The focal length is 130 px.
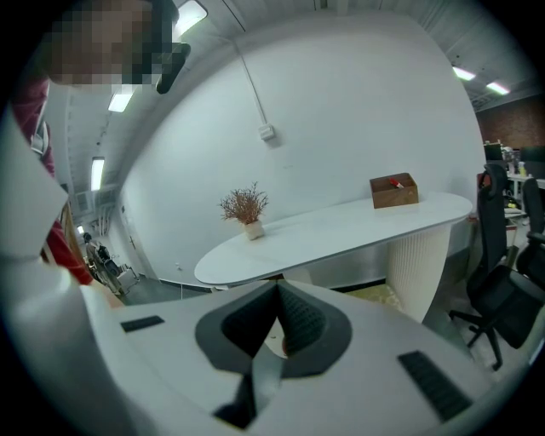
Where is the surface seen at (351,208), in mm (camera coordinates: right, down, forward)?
(397, -46, 624)

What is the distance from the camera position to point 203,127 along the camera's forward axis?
0.89 m

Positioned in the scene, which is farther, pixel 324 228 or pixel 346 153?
pixel 346 153

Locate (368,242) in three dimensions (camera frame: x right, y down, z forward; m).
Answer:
(0.241, 0.067, 0.292)

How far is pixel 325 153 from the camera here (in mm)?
719

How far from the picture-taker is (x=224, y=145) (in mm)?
879

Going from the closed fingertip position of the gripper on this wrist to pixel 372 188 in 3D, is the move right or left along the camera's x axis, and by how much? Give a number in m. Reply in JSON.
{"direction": "right", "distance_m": 0.481}

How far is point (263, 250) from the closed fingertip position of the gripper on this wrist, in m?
0.36

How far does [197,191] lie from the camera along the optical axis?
1.06 m

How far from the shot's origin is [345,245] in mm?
319

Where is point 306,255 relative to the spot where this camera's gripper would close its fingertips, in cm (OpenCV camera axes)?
(9.1, 5.4, 23.1)

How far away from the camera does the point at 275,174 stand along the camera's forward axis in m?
0.84

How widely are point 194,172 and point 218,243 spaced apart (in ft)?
2.30

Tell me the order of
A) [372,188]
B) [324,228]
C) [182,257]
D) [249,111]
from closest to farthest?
[324,228]
[372,188]
[249,111]
[182,257]

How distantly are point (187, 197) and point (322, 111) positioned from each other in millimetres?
1340

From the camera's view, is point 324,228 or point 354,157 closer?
point 324,228

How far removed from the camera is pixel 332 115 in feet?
2.09

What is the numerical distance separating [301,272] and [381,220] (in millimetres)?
371

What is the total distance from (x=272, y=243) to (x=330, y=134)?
2.385 ft

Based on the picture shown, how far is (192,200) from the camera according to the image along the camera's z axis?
110.4 centimetres

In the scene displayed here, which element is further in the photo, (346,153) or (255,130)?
(255,130)

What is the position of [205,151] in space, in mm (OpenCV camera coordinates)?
(-598, -556, 936)

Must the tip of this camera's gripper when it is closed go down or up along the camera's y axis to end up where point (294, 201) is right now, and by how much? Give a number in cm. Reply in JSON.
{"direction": "up", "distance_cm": 15.7}

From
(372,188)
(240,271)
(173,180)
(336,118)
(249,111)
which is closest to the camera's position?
(240,271)

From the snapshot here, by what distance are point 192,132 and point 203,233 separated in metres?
0.97

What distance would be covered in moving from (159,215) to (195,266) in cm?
84.2

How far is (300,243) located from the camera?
426 millimetres
